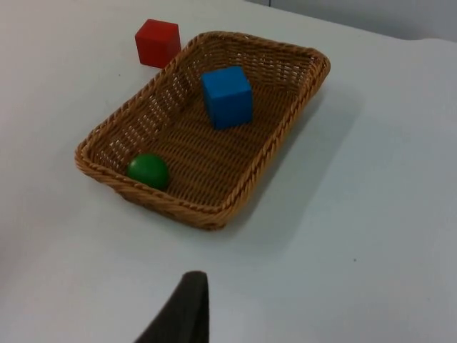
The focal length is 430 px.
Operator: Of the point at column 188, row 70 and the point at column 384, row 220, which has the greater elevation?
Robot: the point at column 188, row 70
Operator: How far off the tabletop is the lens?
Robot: around 38.7 cm
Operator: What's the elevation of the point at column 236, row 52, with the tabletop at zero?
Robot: around 4.3 cm
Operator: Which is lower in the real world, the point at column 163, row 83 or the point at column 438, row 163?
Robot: the point at column 438, row 163
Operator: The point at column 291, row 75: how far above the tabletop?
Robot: around 3.4 cm
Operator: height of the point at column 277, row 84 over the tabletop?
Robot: around 1.8 cm
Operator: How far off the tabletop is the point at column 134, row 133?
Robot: around 3.3 cm
